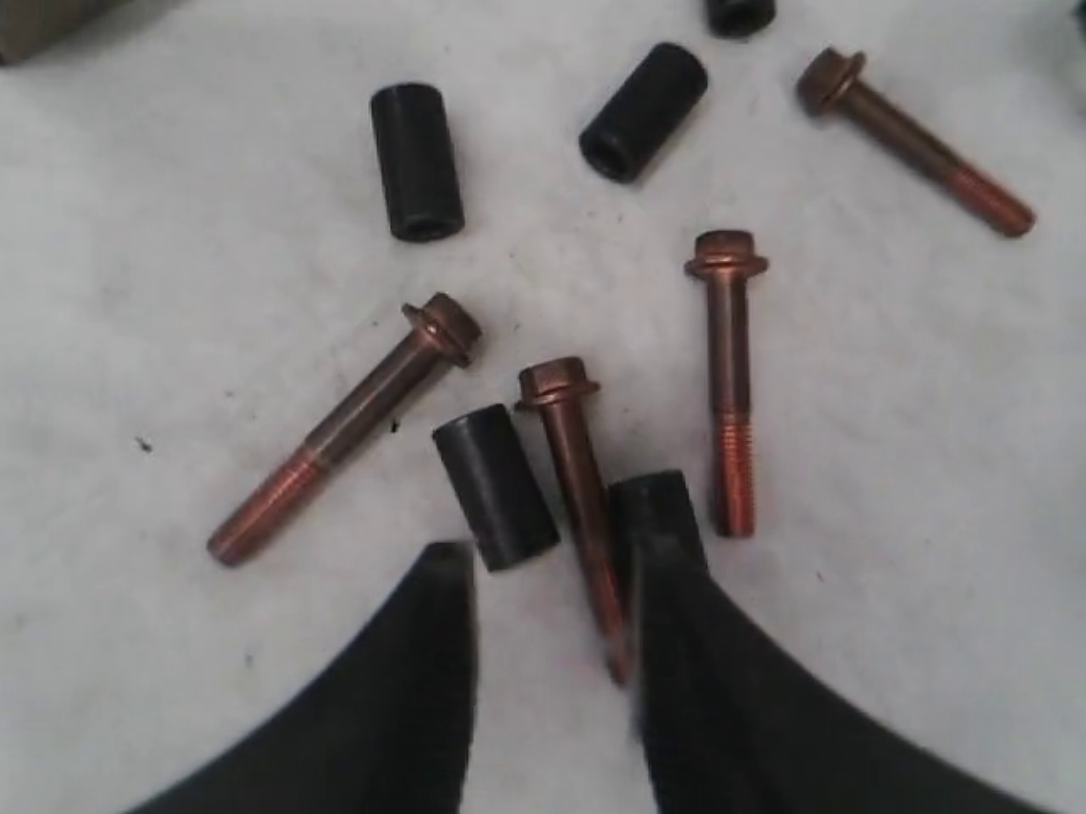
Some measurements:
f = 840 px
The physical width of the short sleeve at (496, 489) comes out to 1.8 centimeters.
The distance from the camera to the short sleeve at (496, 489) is 18.4 centimeters.
